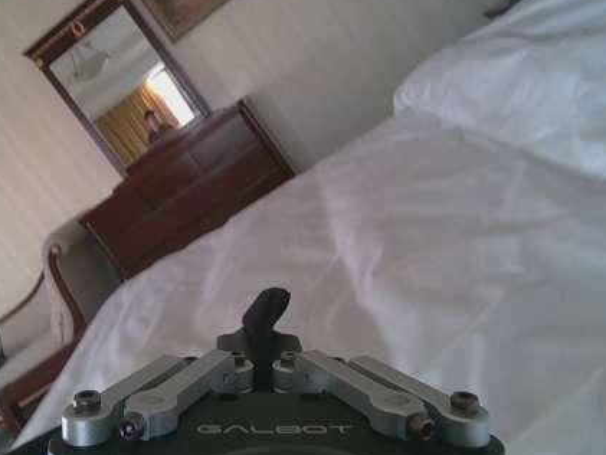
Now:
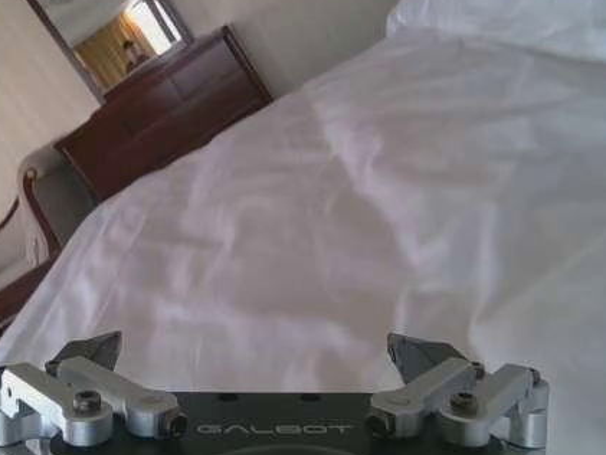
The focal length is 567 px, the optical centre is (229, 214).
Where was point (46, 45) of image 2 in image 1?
[70, 123]
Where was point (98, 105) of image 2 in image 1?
[120, 179]
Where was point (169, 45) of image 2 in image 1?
[189, 115]
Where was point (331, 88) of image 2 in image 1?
[340, 174]
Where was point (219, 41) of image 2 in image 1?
[235, 114]
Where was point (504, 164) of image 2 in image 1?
[494, 289]
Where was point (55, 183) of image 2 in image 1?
[79, 258]
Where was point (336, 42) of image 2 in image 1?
[350, 109]
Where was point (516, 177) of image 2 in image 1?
[505, 306]
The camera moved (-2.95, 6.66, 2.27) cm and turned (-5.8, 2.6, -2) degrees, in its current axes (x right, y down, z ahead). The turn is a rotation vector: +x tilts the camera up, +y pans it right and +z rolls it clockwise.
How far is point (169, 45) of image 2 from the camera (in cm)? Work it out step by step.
Same point in image 1: (189, 115)
Lens distortion: small
Corrected for the turn = (189, 115) rotated by (5.8, -2.6, 2) degrees = (166, 52)
Parallax in y = 52 − 45 = 7 px, too small to triangulate
Estimated depth ≈ 340.3 cm
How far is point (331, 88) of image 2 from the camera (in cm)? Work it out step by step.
Same point in image 1: (340, 174)
Lens distortion: small
Corrected for the turn = (340, 174) rotated by (5.8, -2.6, 2) degrees = (317, 120)
Parallax in y = 120 − 88 = 32 px
Pixels from centre = 120 − 214 = -94 px
Depth = (focal length × move down − pixels from centre × move ahead) ÷ parallax = (567 × 6.66 − (-94) × 2.27) ÷ 32 = (3776.22 − (-213.38)) ÷ 32 = 3989.6 ÷ 32 = 124.7 cm
